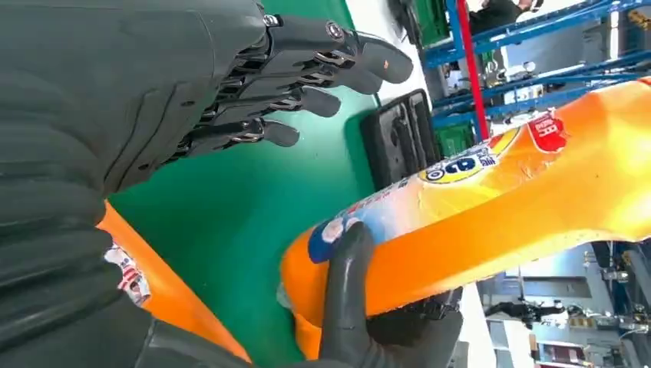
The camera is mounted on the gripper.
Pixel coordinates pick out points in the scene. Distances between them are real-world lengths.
| straight-line distance point [473, 131] to point [241, 329] | 265.7 cm. |
| point [241, 329] camera distance | 37.3 cm. |
| camera-to-point [275, 253] distance | 43.6 cm. |
| Distance (point [287, 326], point [254, 348]) | 6.3 cm. |
| depth reading for point [254, 348] | 38.7 cm. |
| point [473, 131] camera distance | 263.8 cm. |
| range to point [371, 28] | 78.4 cm. |
| depth reading for point [287, 326] | 44.1 cm. |
